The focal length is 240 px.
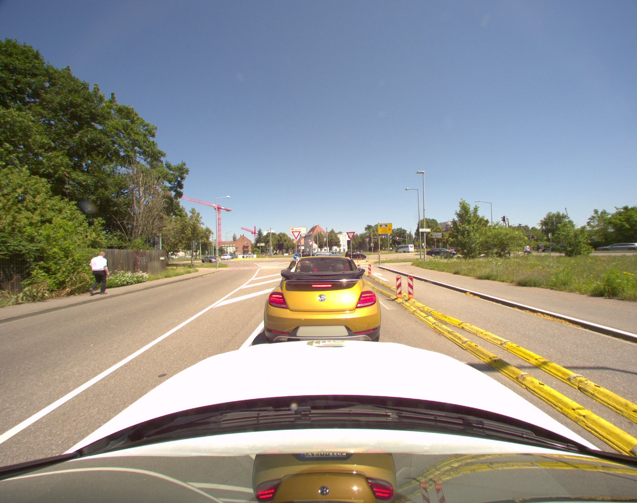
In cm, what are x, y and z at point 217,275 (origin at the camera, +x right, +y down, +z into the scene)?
(-858, 201, 1937)

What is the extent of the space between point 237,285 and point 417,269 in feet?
40.1

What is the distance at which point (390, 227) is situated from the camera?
25627mm

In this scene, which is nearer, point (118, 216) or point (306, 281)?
point (306, 281)

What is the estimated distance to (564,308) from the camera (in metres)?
5.51

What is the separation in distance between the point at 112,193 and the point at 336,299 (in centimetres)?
1976

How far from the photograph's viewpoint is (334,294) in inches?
135

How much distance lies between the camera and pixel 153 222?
1736 centimetres

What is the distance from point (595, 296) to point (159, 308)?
12268mm

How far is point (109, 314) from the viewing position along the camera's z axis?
670cm

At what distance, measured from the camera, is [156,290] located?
459 inches

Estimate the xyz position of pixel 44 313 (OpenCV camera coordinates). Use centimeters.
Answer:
(-855, 193, 733)

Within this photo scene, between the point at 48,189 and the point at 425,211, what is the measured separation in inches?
953

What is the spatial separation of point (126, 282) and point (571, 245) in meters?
36.3

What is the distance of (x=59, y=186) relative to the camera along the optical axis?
14.6m

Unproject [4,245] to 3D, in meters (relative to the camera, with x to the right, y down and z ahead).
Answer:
(-11.09, -0.16, 8.29)

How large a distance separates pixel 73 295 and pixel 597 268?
2433cm

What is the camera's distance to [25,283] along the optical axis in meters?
8.91

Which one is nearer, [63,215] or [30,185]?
[30,185]

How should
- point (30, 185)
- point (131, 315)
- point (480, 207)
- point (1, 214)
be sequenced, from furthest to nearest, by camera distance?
point (480, 207)
point (30, 185)
point (1, 214)
point (131, 315)

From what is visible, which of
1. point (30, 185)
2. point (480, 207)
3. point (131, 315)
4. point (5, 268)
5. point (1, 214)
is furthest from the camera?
point (480, 207)

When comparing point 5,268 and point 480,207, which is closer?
point 5,268

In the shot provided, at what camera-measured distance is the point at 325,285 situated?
3.58m
